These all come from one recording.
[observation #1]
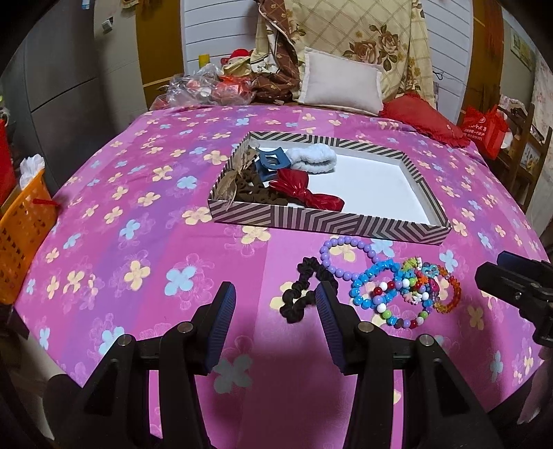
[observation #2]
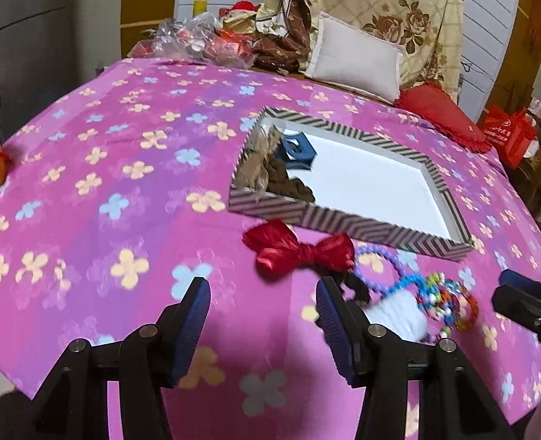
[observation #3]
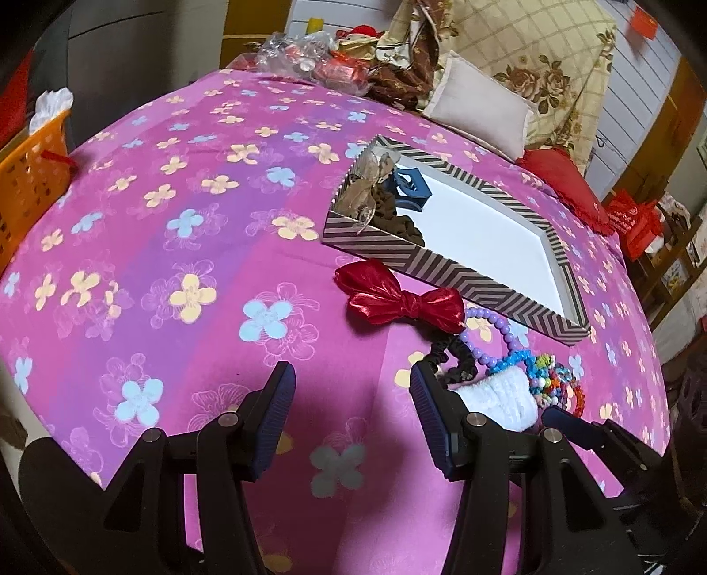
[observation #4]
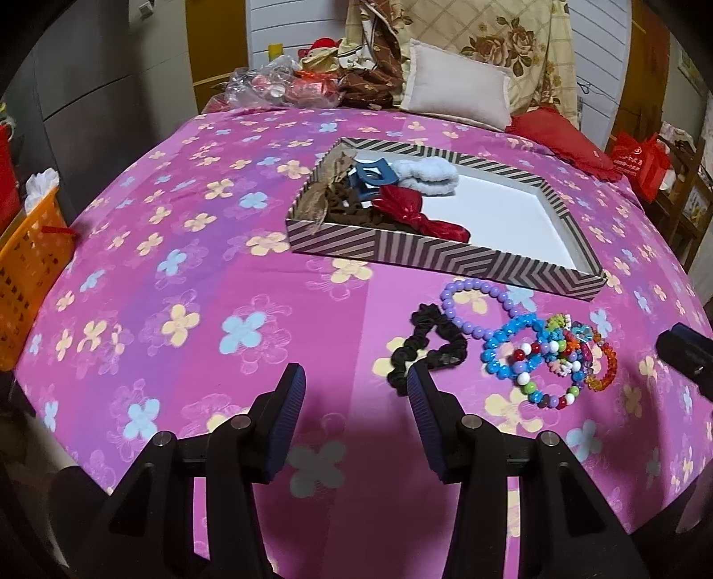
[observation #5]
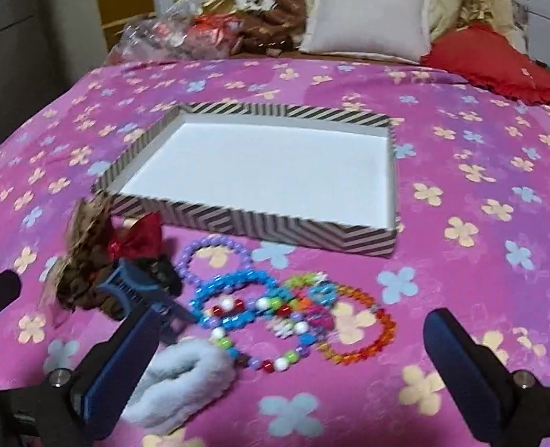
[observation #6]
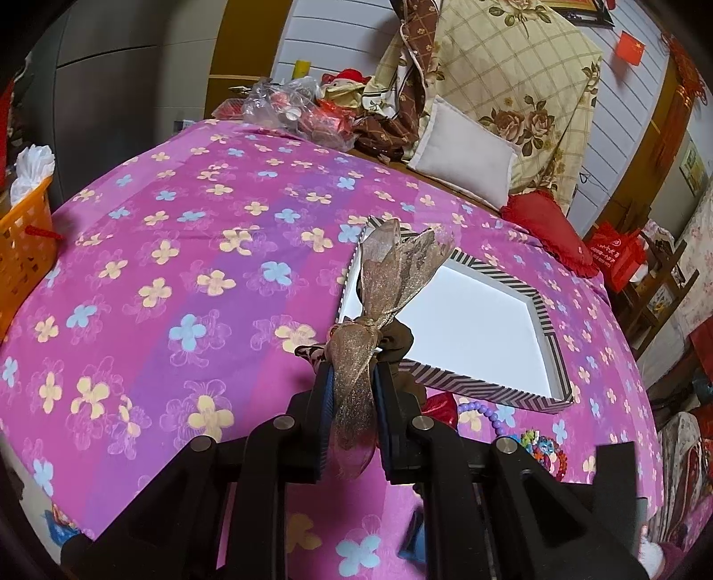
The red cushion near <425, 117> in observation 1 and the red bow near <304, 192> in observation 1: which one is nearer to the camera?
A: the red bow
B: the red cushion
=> A: the red bow
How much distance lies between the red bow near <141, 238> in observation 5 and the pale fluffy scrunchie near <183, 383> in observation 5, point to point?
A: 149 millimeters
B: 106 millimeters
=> A: 149 millimeters
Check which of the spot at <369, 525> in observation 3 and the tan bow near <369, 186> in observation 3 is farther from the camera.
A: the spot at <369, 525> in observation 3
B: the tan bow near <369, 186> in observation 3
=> B: the tan bow near <369, 186> in observation 3
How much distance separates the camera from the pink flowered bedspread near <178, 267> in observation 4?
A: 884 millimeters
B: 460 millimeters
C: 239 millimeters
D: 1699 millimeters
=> C: 239 millimeters
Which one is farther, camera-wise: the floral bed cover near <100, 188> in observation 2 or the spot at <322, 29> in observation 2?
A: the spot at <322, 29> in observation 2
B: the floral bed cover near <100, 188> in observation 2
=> A: the spot at <322, 29> in observation 2
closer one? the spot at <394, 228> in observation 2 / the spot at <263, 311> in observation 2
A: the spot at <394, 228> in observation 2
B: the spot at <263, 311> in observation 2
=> B: the spot at <263, 311> in observation 2
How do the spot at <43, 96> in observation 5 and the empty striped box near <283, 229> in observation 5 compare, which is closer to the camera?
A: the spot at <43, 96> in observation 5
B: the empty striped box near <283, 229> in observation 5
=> B: the empty striped box near <283, 229> in observation 5
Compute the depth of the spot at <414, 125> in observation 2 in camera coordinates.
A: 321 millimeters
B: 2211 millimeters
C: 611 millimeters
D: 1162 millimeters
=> C: 611 millimeters
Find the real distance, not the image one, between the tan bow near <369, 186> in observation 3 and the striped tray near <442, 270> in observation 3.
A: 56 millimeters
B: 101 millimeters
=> B: 101 millimeters
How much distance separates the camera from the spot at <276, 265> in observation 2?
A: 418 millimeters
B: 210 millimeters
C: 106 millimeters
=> B: 210 millimeters
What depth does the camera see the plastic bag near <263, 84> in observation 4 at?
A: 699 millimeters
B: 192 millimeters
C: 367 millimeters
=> A: 699 millimeters
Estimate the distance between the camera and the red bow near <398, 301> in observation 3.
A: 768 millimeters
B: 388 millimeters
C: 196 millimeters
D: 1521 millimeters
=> C: 196 millimeters
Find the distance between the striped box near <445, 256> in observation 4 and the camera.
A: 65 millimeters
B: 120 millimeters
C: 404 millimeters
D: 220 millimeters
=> D: 220 millimeters
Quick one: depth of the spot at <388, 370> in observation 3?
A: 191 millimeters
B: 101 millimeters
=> A: 191 millimeters
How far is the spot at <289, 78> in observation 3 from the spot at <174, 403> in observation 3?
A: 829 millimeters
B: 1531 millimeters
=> A: 829 millimeters
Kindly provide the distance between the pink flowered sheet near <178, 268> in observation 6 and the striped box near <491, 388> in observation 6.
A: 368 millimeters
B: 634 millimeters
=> A: 368 millimeters
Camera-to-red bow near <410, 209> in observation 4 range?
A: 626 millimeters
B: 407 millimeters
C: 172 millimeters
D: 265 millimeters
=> D: 265 millimeters
